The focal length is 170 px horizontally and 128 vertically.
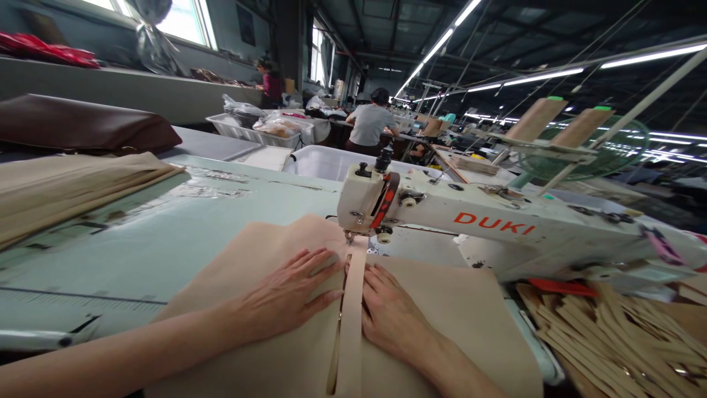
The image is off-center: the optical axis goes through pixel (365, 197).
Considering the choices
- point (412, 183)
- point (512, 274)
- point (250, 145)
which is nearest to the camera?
point (412, 183)

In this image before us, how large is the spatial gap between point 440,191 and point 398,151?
2.285 m

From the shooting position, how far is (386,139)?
2.192 m

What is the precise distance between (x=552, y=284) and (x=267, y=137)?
5.445 feet

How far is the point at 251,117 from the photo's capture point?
1.272 metres

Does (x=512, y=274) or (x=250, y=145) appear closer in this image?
(x=512, y=274)

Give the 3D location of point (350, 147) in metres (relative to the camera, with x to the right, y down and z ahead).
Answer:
(-0.162, -0.715, 1.824)

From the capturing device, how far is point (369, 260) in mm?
326

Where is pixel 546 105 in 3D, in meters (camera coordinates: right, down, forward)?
(0.350, -0.239, 0.330)

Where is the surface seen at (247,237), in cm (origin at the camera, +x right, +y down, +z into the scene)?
(-21.9, 9.8, 31.6)

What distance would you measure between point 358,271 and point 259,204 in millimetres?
300

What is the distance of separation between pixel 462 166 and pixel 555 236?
3.860 ft

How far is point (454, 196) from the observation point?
214 millimetres

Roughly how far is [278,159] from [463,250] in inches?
30.29

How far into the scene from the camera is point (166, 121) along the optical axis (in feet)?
1.814

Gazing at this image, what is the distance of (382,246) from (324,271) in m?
0.138

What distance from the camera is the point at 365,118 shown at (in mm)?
1577

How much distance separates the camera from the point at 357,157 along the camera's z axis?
1.196 metres

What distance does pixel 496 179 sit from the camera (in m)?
1.330

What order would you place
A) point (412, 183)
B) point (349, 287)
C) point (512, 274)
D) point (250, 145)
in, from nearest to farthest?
point (412, 183)
point (349, 287)
point (512, 274)
point (250, 145)

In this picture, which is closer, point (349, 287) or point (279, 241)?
point (349, 287)

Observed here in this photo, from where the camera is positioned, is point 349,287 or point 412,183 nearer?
point 412,183

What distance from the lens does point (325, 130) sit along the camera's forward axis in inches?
70.83
